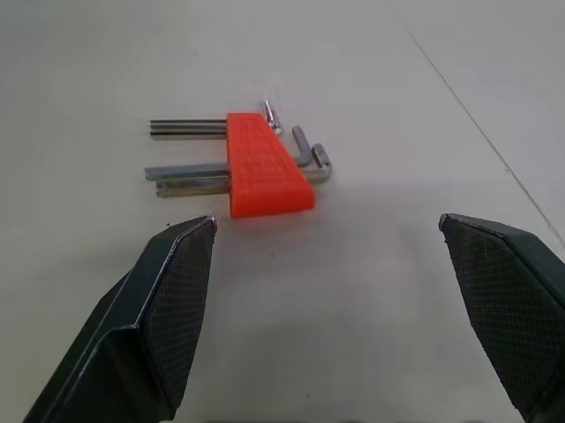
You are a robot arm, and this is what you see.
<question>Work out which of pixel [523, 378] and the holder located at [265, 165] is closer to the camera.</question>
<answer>pixel [523, 378]</answer>
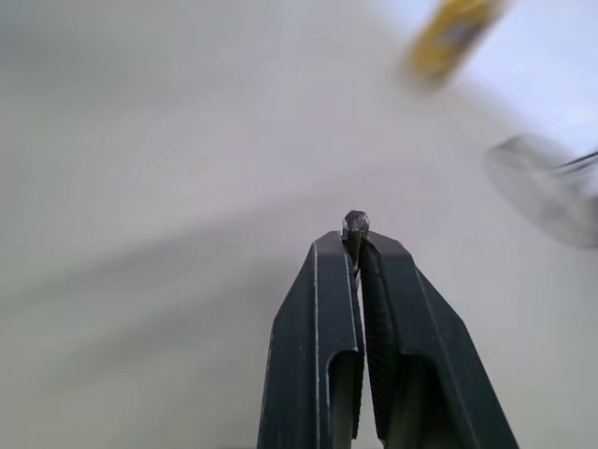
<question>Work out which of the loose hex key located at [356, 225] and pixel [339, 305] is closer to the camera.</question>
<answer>pixel [339, 305]</answer>
